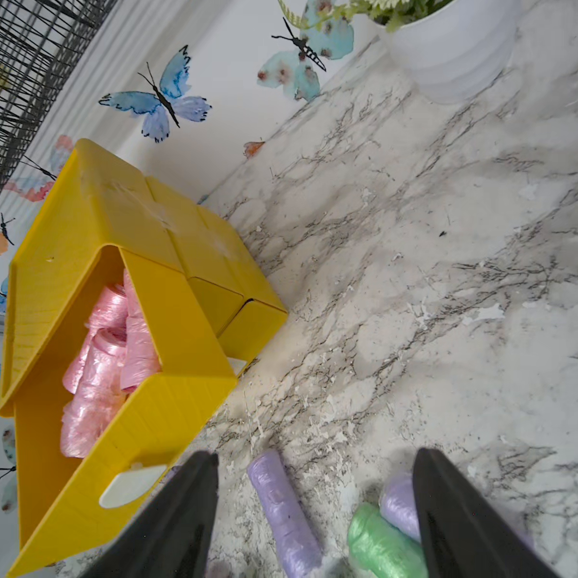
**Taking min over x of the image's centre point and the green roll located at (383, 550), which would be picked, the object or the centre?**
the centre

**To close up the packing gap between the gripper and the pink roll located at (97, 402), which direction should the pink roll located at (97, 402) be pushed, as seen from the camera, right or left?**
right

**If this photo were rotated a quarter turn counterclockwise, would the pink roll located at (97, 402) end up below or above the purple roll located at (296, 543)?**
below

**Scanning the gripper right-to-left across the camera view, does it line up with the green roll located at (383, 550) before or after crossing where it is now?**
before

